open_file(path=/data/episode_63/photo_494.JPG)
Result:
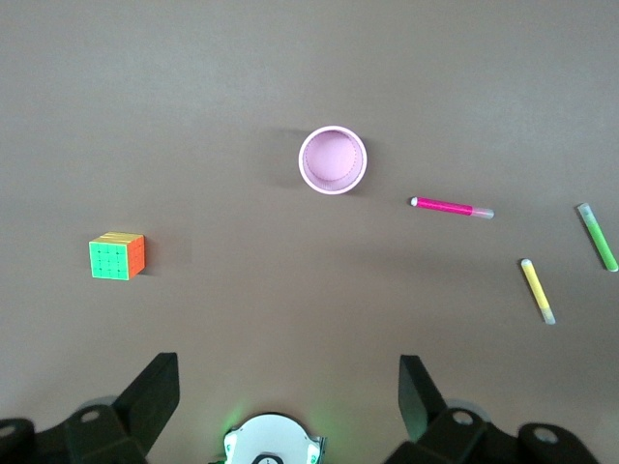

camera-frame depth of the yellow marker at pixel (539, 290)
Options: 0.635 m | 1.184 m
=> 0.635 m
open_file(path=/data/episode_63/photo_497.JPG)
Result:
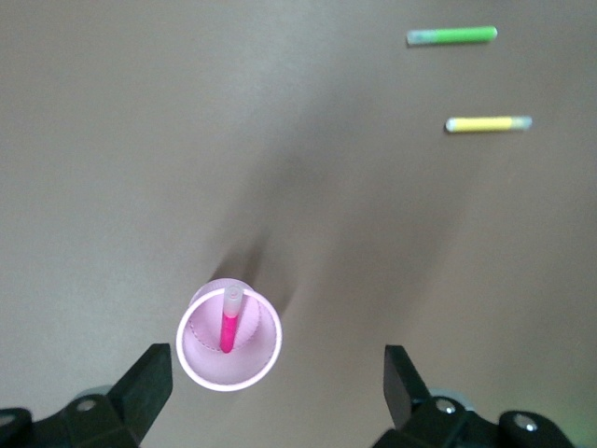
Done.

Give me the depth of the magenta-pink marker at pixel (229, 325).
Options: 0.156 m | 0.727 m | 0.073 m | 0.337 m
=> 0.337 m
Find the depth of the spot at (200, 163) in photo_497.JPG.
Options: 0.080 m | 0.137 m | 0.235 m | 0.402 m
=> 0.402 m
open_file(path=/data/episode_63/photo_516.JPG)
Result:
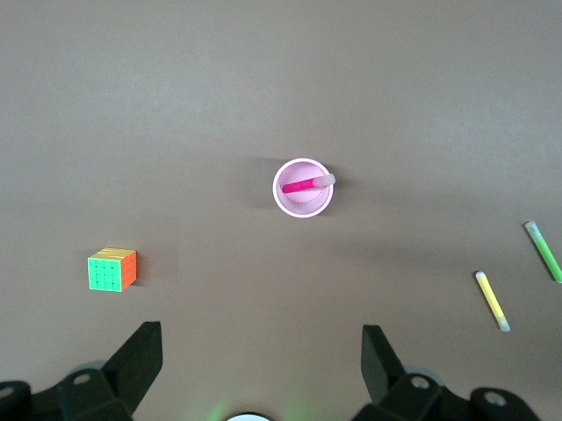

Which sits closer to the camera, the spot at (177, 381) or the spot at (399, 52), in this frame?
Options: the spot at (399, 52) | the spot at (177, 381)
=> the spot at (399, 52)
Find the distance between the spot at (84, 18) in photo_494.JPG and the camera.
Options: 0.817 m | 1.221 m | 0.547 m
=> 0.547 m
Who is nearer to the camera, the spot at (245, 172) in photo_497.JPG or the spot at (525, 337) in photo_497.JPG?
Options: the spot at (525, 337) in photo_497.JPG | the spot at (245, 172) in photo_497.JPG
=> the spot at (245, 172) in photo_497.JPG
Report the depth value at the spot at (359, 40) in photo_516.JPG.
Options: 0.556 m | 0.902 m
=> 0.556 m
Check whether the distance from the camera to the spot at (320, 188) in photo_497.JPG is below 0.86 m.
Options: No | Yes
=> Yes
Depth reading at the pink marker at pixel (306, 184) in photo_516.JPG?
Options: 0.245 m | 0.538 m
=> 0.538 m
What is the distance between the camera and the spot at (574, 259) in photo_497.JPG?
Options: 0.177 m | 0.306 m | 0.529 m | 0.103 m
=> 0.529 m
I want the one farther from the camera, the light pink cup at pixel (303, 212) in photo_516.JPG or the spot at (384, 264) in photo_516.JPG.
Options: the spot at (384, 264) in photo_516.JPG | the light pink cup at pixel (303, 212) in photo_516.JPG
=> the spot at (384, 264) in photo_516.JPG
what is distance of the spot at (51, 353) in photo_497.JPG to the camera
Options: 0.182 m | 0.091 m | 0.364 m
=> 0.364 m
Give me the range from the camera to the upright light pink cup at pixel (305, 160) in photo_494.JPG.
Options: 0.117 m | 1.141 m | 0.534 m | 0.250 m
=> 0.534 m
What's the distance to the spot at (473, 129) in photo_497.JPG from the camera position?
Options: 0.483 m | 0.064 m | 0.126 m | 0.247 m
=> 0.483 m
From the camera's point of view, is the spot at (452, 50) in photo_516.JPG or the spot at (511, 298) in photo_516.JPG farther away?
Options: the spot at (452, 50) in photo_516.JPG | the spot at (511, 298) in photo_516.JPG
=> the spot at (511, 298) in photo_516.JPG
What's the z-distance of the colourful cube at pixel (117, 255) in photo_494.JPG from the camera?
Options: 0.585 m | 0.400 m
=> 0.585 m
